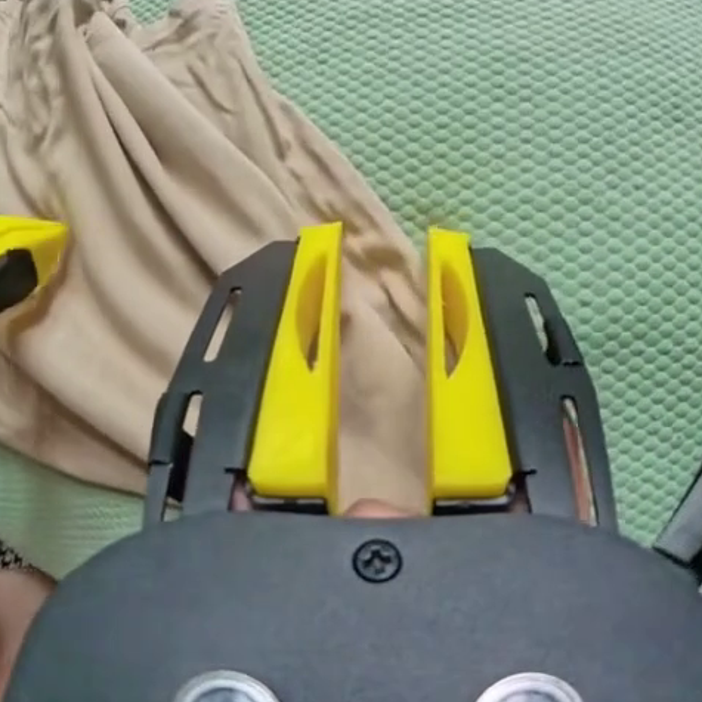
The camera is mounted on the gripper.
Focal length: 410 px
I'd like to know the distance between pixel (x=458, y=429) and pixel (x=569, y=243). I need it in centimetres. 12.0cm
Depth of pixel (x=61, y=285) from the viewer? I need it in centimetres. 18.7cm
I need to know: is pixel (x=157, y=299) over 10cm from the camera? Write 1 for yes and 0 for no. 1
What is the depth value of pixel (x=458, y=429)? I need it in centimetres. 7.1cm
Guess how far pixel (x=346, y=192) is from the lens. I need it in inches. 6.7in
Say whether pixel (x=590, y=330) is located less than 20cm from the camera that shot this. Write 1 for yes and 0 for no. 1
